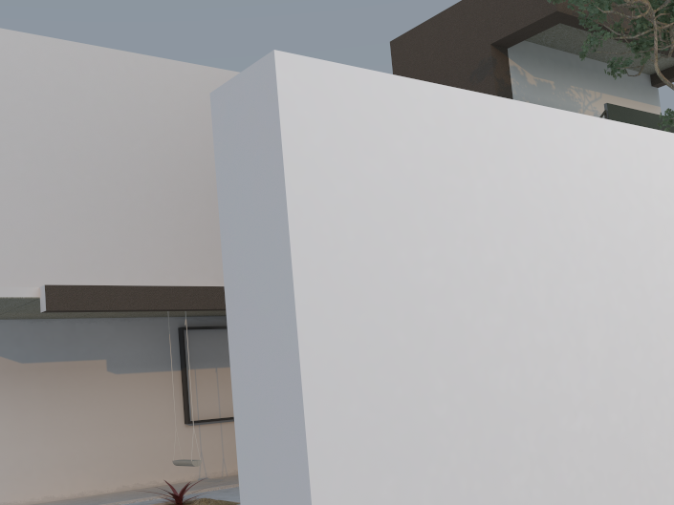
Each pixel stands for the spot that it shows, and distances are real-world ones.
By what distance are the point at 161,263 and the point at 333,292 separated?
8368mm

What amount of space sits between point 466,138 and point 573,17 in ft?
22.9

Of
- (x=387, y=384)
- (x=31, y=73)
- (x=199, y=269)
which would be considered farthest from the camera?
(x=199, y=269)

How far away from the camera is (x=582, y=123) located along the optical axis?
4.35 meters

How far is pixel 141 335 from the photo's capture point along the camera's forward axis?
1082cm

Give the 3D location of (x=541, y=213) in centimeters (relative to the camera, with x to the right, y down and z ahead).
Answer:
(96, -18, 402)

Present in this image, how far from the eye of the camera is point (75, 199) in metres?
10.6

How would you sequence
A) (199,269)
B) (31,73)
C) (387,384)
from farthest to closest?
(199,269)
(31,73)
(387,384)

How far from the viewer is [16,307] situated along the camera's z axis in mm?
8855

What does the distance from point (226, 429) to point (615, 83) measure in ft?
23.8

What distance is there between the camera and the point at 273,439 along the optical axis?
3128 mm

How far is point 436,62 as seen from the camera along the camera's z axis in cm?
1130

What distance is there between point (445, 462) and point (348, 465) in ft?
1.64

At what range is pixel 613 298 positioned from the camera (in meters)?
4.26

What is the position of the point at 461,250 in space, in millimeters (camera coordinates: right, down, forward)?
(530, -6, 3638)

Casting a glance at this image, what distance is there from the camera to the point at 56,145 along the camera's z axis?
1061 cm

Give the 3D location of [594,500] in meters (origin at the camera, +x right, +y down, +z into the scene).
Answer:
(1.19, 1.15, 3.89)

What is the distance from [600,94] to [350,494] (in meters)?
10.0

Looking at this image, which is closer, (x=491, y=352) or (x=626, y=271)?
(x=491, y=352)

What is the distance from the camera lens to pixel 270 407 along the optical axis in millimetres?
3153

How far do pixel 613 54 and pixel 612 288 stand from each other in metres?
8.41

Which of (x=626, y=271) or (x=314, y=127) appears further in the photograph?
(x=626, y=271)
